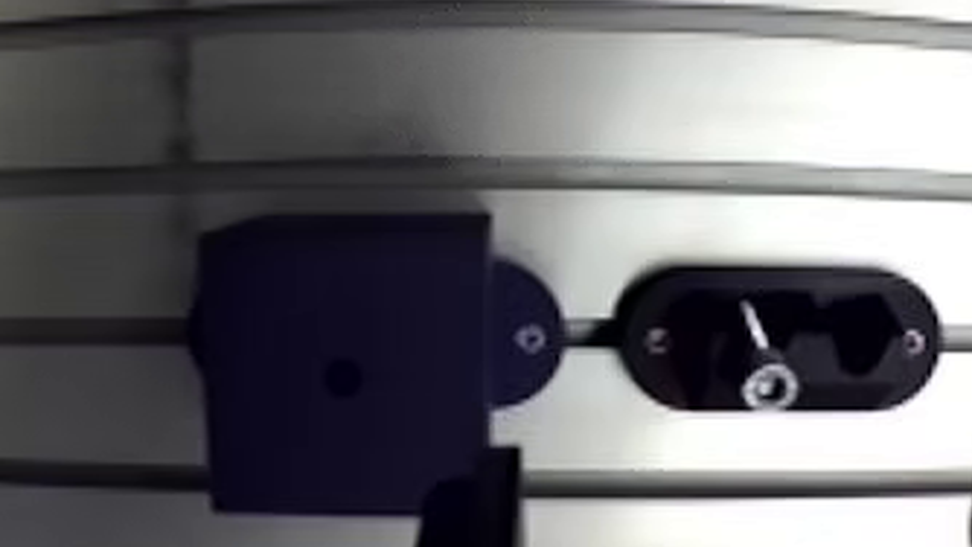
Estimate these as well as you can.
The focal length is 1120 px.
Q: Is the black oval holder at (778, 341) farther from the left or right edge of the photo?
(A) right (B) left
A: (B)
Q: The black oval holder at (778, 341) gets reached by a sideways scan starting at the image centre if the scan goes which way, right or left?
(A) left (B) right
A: (B)
